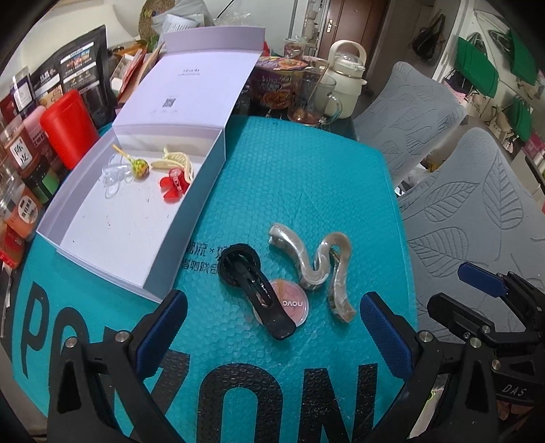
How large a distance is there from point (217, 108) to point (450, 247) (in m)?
0.439

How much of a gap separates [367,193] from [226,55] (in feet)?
1.161

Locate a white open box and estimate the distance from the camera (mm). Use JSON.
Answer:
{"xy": [102, 218], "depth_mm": 226}

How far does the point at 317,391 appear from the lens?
16.2cm

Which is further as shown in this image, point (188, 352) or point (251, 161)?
point (251, 161)

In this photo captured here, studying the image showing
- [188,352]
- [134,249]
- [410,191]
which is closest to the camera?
[188,352]

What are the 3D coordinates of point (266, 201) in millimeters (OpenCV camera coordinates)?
(-6, -37, 269)

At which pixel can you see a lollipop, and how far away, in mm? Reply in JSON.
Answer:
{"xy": [138, 165], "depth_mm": 250}

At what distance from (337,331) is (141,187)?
0.316m

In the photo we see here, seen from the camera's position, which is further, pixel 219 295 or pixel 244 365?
pixel 219 295

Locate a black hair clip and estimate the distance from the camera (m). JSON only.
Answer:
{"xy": [254, 286], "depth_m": 0.179}

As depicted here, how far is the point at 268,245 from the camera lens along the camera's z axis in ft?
0.785

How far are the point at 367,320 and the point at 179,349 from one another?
0.175 meters

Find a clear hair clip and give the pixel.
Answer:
(114, 176)

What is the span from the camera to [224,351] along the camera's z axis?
176mm

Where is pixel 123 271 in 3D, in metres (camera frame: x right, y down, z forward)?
(-0.175, 0.048, 0.198)

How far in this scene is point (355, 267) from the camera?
0.235 metres

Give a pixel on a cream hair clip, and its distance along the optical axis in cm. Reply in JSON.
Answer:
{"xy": [177, 160], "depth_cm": 26.4}

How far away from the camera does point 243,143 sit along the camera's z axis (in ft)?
1.044

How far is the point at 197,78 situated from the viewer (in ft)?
0.880

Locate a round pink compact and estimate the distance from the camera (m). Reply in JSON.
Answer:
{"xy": [290, 302], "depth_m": 0.198}

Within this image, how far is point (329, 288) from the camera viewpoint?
198mm

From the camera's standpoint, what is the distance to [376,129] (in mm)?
603
